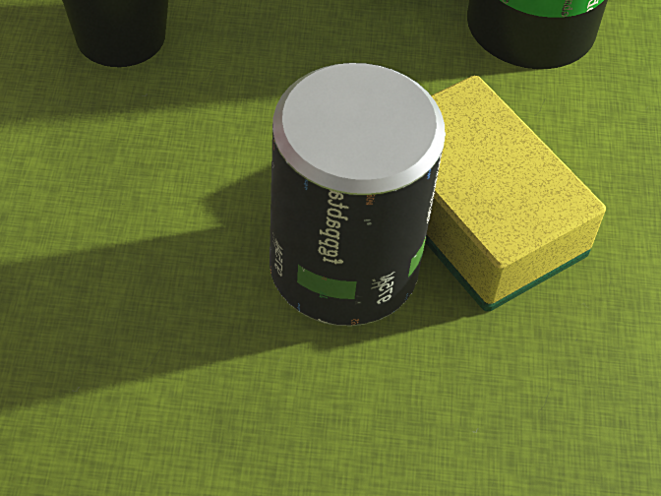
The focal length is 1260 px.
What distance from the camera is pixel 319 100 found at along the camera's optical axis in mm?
543

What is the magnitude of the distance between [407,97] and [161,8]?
0.631ft

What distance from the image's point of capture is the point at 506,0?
0.683 meters

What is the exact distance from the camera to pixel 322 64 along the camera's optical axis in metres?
0.707

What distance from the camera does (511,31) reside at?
697 millimetres

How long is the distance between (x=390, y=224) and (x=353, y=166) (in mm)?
35

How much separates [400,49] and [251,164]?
12.0cm

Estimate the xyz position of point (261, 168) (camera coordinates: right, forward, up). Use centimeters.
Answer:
(-3.6, 66.1, 4.1)

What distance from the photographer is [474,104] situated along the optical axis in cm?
64.1

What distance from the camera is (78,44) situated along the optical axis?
0.699m

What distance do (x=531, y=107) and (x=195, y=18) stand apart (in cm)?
19.8

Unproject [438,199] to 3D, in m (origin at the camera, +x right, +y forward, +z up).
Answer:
(0.052, 0.606, 0.023)

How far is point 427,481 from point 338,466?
40 mm

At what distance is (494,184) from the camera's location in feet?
2.005

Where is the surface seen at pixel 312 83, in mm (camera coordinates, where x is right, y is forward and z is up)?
(-8, 549, 72)

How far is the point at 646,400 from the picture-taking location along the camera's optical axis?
59.1 cm

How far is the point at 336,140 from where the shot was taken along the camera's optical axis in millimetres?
530
